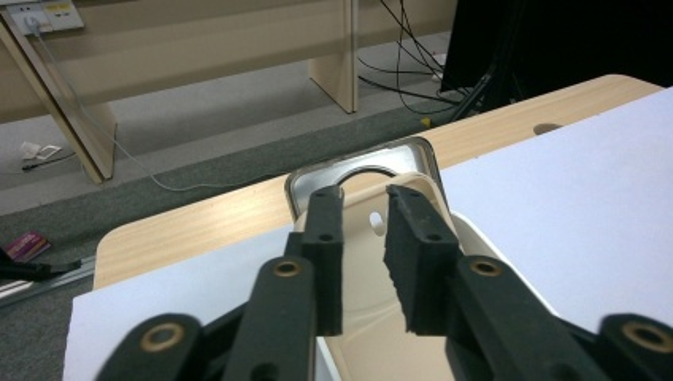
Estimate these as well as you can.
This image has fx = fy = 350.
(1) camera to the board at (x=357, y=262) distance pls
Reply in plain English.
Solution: The camera is separated from the board at (x=357, y=262) by 16.7 centimeters.
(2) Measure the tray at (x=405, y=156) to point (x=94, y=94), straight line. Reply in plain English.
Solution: The vector from the tray at (x=405, y=156) to point (x=94, y=94) has a length of 153.1 centimeters.
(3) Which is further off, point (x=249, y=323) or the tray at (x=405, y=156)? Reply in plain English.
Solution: Of point (x=249, y=323) and the tray at (x=405, y=156), the one with the larger depth is the tray at (x=405, y=156).
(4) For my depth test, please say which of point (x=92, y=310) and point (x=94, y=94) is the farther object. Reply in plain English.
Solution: Comparing point (x=92, y=310) with point (x=94, y=94), the object at greater depth is point (x=94, y=94).
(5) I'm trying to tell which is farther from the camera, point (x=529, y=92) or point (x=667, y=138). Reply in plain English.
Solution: Comparing point (x=529, y=92) with point (x=667, y=138), the object at greater depth is point (x=529, y=92).
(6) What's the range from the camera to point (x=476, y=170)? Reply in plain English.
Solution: In camera coordinates, point (x=476, y=170) has a depth of 36.7 centimeters.
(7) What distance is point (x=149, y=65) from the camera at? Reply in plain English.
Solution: The depth of point (x=149, y=65) is 132.3 centimeters.
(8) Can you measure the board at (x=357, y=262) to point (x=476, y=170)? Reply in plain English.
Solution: The 3D distance between the board at (x=357, y=262) and point (x=476, y=170) comes to 25.0 centimeters.
